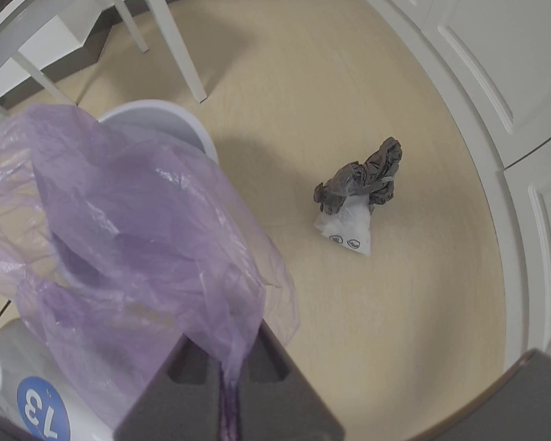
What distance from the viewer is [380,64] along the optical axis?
0.499 metres

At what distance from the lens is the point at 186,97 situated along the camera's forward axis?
1.584 ft

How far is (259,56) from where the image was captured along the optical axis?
50.6 centimetres

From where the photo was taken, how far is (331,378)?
1.210 ft

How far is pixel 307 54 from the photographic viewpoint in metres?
0.505

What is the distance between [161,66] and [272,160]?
47.3cm

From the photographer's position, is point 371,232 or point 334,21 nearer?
point 371,232

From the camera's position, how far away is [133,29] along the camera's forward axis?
0.436 meters

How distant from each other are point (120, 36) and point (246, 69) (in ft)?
2.111

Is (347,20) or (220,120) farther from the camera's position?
(347,20)

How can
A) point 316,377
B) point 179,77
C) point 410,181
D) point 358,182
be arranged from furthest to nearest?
point 179,77
point 410,181
point 316,377
point 358,182

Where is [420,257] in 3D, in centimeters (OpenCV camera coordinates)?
(28.2, 7.7, 41.1)

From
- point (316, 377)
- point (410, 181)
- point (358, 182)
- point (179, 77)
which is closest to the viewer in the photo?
point (358, 182)

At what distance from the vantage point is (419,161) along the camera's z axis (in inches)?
17.61

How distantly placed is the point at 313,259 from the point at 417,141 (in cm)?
35.3

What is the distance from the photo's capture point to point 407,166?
0.446 metres

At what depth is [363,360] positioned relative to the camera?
375 mm

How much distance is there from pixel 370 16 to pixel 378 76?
305 millimetres

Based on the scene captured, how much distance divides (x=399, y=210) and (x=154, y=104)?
0.457 metres

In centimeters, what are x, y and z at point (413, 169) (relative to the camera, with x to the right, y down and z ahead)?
(29.8, -9.6, 44.4)

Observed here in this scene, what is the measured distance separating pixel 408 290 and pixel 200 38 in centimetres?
85.6

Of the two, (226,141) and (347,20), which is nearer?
(226,141)

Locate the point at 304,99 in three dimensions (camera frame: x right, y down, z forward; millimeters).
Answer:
(78, -275, 476)
